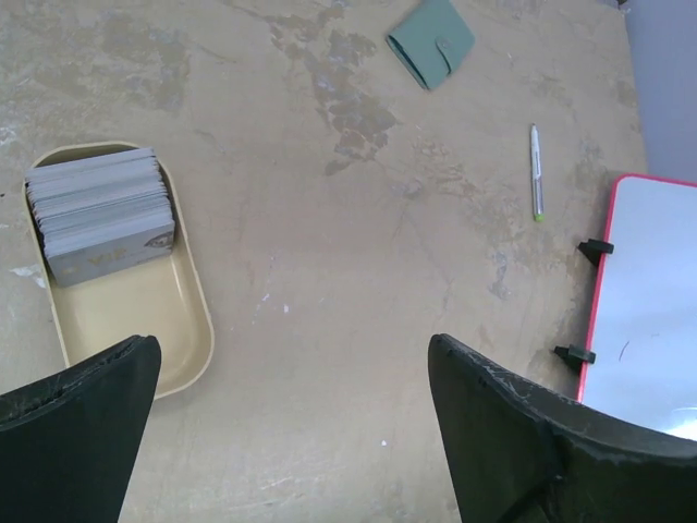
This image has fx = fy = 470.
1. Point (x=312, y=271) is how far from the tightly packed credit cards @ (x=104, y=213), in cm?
19.4 cm
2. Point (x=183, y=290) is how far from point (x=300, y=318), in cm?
10.9 cm
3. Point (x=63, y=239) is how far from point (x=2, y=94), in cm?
14.1 cm
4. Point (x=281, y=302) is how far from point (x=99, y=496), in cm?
32.1 cm
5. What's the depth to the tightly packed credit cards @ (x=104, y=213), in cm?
30.7 cm
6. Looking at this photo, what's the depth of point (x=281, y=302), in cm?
42.3 cm
